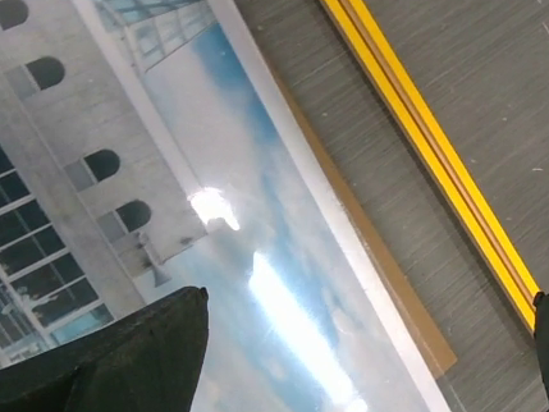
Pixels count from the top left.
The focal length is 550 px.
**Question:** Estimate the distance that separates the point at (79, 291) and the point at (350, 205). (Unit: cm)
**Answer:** Looks like 17.9 centimetres.

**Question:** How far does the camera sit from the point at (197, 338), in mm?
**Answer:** 144 millimetres from the camera.

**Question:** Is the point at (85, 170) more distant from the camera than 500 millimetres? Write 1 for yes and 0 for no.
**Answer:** 0

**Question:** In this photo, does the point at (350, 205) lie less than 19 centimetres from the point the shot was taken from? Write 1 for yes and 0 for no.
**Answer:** 0

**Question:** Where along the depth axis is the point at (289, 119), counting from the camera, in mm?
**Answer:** Roughly 380 millimetres.

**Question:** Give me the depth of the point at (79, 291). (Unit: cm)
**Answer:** About 35.5 centimetres from the camera.

